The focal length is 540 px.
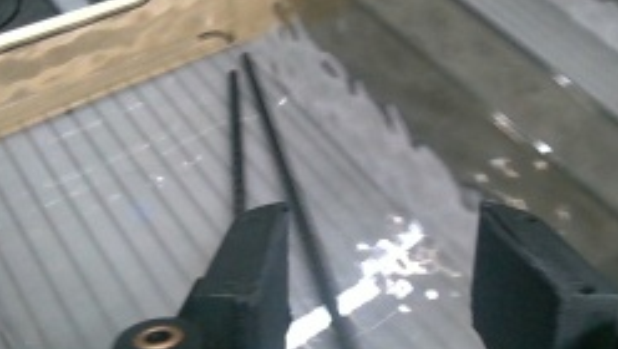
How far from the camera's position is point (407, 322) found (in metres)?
0.20

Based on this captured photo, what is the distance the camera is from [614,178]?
172 millimetres

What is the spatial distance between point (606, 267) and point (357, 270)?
0.300 feet

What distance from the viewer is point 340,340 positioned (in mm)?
195

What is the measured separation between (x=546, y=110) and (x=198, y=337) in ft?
0.51

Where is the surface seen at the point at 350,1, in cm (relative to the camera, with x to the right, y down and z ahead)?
(1.5, -6.2, 20.0)

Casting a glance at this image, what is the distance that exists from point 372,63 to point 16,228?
0.499 feet

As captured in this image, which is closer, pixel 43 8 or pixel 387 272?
pixel 387 272

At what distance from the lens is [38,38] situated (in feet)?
0.79

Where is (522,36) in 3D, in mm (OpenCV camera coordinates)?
(125, -80, 315)

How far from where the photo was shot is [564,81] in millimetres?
175

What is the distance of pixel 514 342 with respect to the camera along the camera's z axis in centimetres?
8.3

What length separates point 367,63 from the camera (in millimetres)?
207

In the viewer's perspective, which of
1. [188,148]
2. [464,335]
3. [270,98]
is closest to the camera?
[464,335]

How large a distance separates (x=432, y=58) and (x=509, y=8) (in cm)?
18.3

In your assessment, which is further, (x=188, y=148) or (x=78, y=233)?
(x=188, y=148)

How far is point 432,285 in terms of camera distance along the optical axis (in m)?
0.21
